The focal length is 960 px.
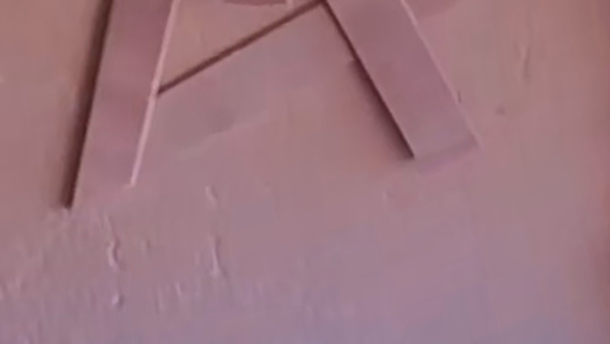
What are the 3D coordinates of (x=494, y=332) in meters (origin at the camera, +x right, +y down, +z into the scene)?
(0.203, 0.172, 1.025)

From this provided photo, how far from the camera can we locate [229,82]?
93.7 cm

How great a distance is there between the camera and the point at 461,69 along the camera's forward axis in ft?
3.026

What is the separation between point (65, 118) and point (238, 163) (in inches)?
6.96

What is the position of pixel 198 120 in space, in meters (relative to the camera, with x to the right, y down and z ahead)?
(-0.105, -0.052, 0.953)

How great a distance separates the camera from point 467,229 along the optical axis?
97.7cm

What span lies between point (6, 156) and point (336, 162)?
1.099 ft

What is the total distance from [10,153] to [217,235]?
0.738 ft

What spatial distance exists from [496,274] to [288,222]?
0.732 ft

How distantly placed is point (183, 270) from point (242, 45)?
259 mm

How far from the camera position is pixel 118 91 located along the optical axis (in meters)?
0.934

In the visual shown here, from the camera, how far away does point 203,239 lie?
100.9cm

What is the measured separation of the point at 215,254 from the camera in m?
1.017

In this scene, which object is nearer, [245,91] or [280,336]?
[245,91]

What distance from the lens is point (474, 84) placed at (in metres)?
0.927

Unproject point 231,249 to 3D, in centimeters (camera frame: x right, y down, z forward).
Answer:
(-7.8, 8.2, 101.4)

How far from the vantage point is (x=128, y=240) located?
3.314 feet

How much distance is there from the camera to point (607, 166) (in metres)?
0.947

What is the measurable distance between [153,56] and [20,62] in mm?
133

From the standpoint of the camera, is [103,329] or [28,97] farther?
[103,329]

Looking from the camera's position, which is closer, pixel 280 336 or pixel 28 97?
pixel 28 97
